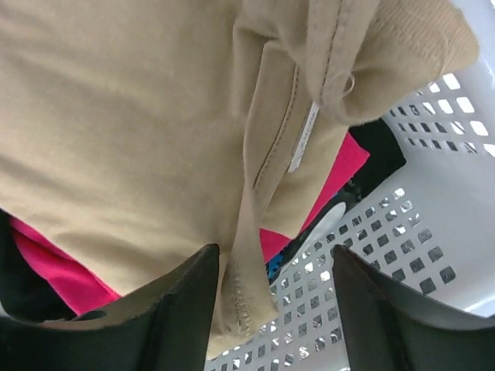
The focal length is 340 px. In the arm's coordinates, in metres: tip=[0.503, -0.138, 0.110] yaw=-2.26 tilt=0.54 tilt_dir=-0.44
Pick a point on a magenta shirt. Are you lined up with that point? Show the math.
Magenta shirt: pixel (51, 274)
Spot straight below the gripper: (273, 253)
Gap right in the picture ~ -0.115 m
Gap up in the picture ~ -0.019 m
Picture right, in the arm's axes = (cos(yaw), sin(yaw)) = (cos(-2.26), sin(-2.26)) = (-0.636, -0.772)
Picture up, in the arm's axes = (-sin(yaw), cos(yaw)) = (0.772, -0.636)
Move = gap right * picture right + gap up * picture up = -0.115 * (-0.636, -0.772) + (-0.019) * (0.772, -0.636) = (0.058, 0.101) m
New position = tip + move = (0.503, -0.138) + (0.058, 0.101) = (0.561, -0.037) m
Length of the move = sqrt(0.058**2 + 0.101**2) = 0.116 m
Lined up (within 0.02 m)? 0.116 >= 0.02, so no
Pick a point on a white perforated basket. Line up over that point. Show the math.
White perforated basket: pixel (462, 214)
Spot straight below the gripper: (273, 253)
Gap right in the picture ~ 0.084 m
Gap up in the picture ~ 0.015 m
Picture right, in the arm's axes = (cos(yaw), sin(yaw)) = (cos(-2.26), sin(-2.26)) = (-0.636, -0.772)
Picture up, in the arm's axes = (-sin(yaw), cos(yaw)) = (0.772, -0.636)
Move = gap right * picture right + gap up * picture up = 0.084 * (-0.636, -0.772) + 0.015 * (0.772, -0.636) = (-0.042, -0.074) m
New position = tip + move = (0.503, -0.138) + (-0.042, -0.074) = (0.461, -0.212) m
Length of the move = sqrt((-0.042)**2 + (-0.074)**2) = 0.085 m
Lined up before moving (within 0.02 m)? 0.085 >= 0.02, so no
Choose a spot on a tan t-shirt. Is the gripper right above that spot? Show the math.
Tan t-shirt: pixel (128, 128)
Spot straight below the gripper: (273, 253)
Gap right in the picture ~ -0.058 m
Gap up in the picture ~ 0.055 m
Picture right, in the arm's axes = (cos(yaw), sin(yaw)) = (cos(-2.26), sin(-2.26)) = (-0.636, -0.772)
Picture up, in the arm's axes = (-sin(yaw), cos(yaw)) = (0.772, -0.636)
Move = gap right * picture right + gap up * picture up = -0.058 * (-0.636, -0.772) + 0.055 * (0.772, -0.636) = (0.079, 0.010) m
New position = tip + move = (0.503, -0.138) + (0.079, 0.010) = (0.582, -0.128) m
Length of the move = sqrt(0.079**2 + 0.010**2) = 0.080 m
Lined up (within 0.02 m)? 0.080 >= 0.02, so no
